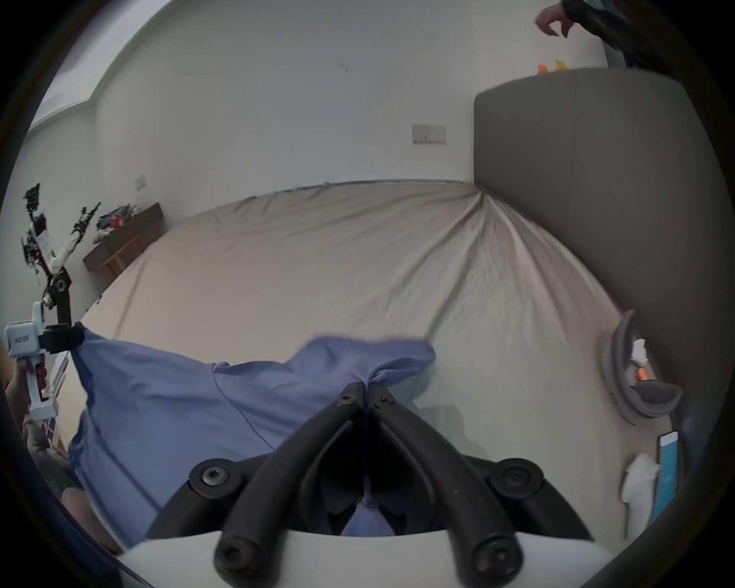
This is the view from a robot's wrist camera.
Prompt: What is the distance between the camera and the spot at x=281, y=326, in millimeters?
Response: 306 millimeters

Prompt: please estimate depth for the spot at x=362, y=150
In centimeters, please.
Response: 95.2 centimeters

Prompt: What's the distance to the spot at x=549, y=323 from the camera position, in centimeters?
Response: 24.8 centimeters

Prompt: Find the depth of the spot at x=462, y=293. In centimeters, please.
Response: 31.8 centimeters

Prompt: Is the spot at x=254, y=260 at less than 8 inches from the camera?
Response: no

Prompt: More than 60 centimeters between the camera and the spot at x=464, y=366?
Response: no

